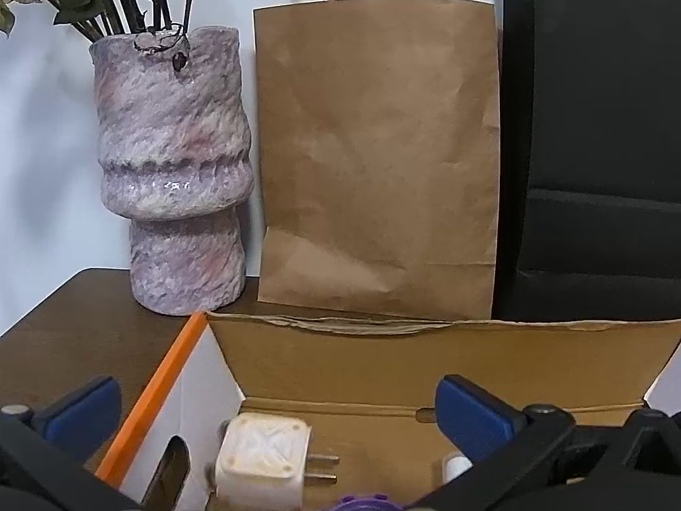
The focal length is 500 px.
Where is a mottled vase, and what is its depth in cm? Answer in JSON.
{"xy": [174, 131], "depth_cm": 35.1}
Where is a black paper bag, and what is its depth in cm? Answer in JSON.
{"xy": [640, 71], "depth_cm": 27.1}
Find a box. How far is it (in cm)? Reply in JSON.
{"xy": [361, 382], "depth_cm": 29.2}
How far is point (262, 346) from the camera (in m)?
0.291
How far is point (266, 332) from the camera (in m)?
0.287
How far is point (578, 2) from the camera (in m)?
0.267
